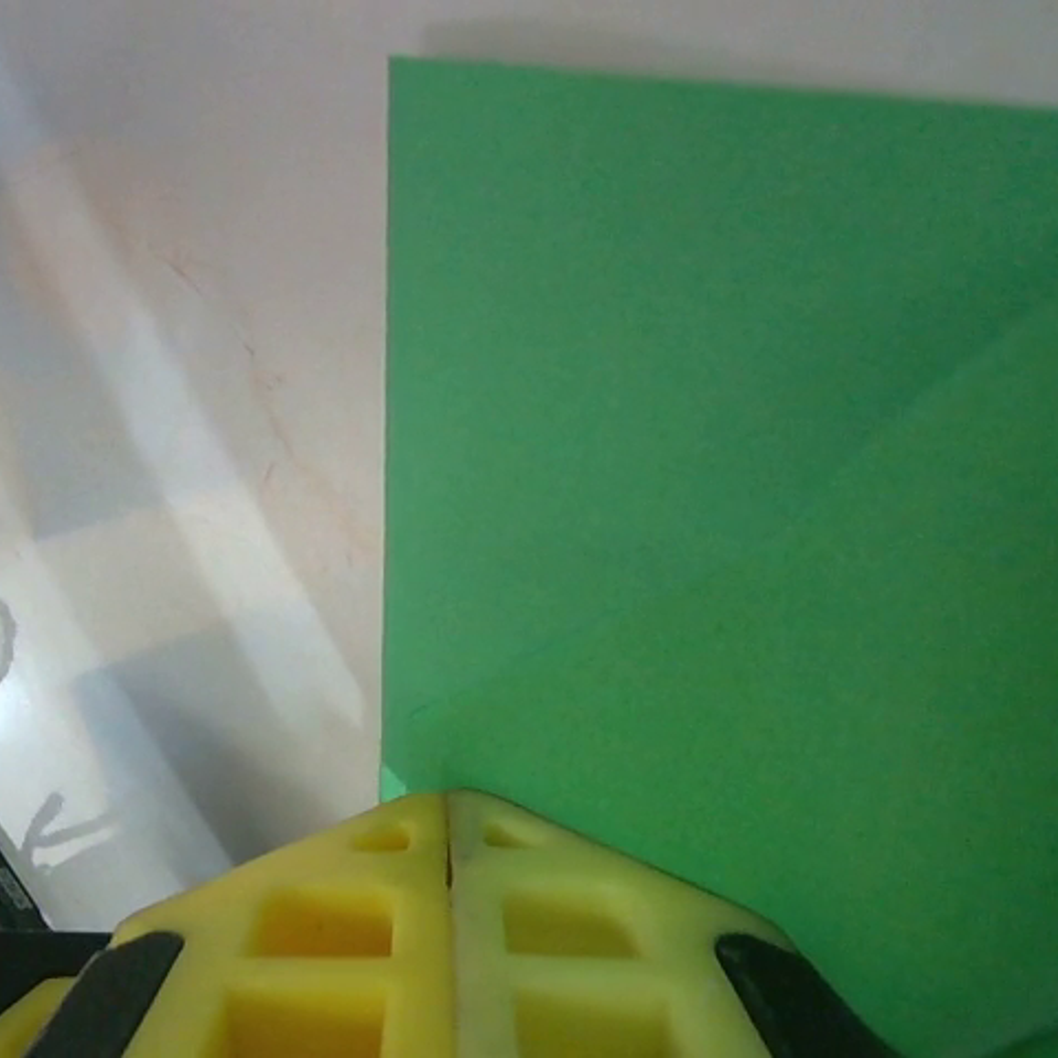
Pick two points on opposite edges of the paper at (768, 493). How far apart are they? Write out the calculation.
Real size ≈ 5.6 cm
Edge pixels: (765, 916), (771, 92)
Size in pixels = sqrt((771 - 765)^2 + (916 - 92)^2) = 824 px
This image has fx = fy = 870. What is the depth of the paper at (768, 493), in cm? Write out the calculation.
Depth = focal length * real size / size in pixels = 870 * 5.6 / 824 = 5.9 cm
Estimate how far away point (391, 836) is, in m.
0.081
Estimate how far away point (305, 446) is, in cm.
9.8
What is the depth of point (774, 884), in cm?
6.4
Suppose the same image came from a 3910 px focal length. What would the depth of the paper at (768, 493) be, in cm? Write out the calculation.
Depth = focal length * real size / size in pixels = 3910 * 5.6 / 824 = 26.6 cm
